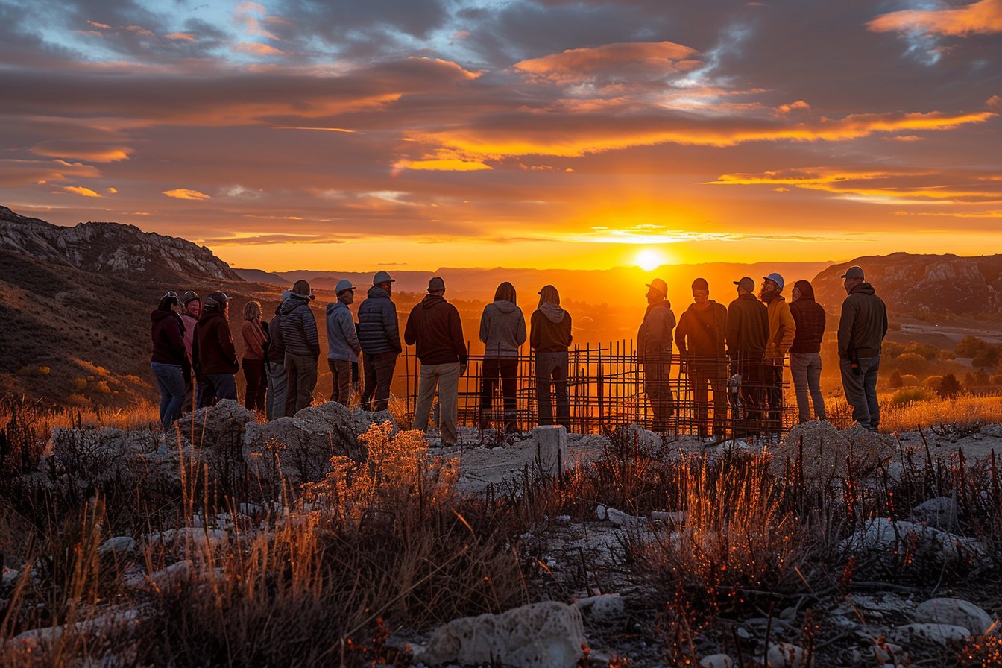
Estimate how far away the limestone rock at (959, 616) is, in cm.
385.9
